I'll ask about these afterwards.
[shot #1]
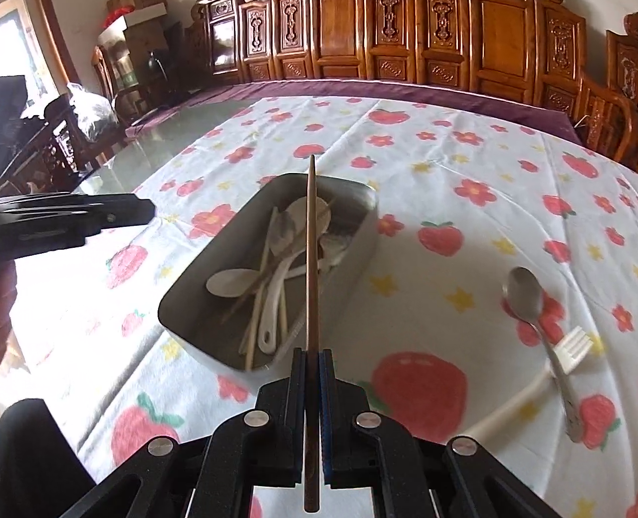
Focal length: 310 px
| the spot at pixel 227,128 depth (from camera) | 625 mm. |
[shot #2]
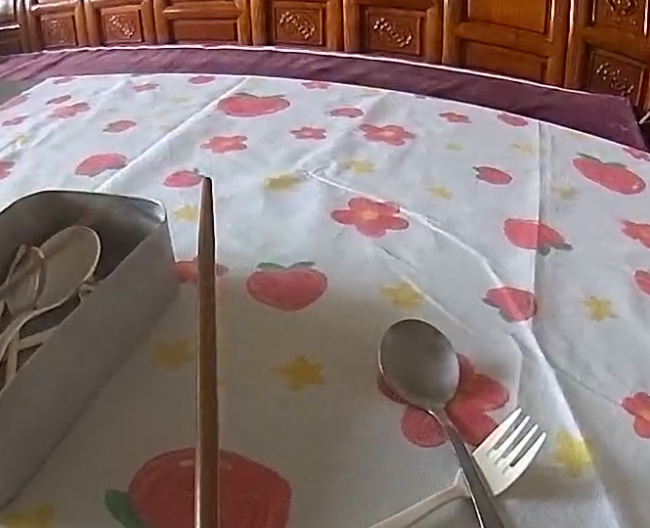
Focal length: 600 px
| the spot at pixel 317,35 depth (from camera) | 1334 mm. |
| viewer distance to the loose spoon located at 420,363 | 306 mm. |
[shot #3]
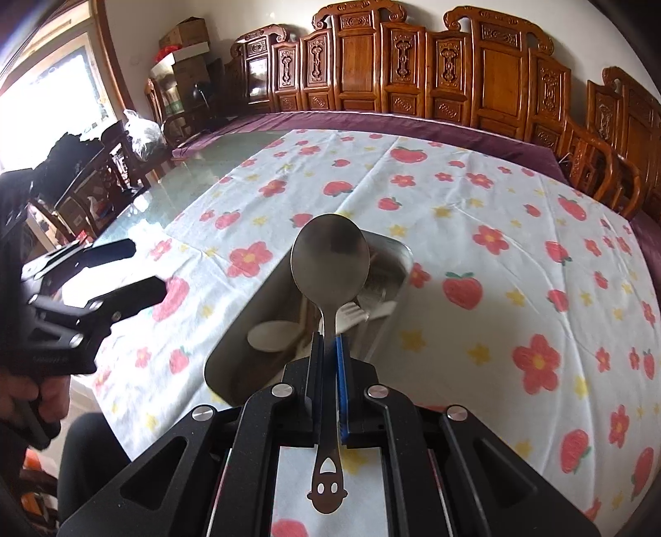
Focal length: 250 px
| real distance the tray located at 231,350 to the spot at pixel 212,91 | 1892 mm. |
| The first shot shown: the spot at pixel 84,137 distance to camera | 1275 mm. |
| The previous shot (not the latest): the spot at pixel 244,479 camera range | 254 mm. |
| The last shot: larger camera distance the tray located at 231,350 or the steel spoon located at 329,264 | The tray. |
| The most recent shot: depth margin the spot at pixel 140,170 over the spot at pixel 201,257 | 814 mm. |
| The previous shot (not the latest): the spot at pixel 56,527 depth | 226 mm. |
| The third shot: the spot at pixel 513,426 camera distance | 159 mm. |
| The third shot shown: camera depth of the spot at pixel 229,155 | 640 mm. |
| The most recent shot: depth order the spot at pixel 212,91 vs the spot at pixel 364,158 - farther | The spot at pixel 212,91. |
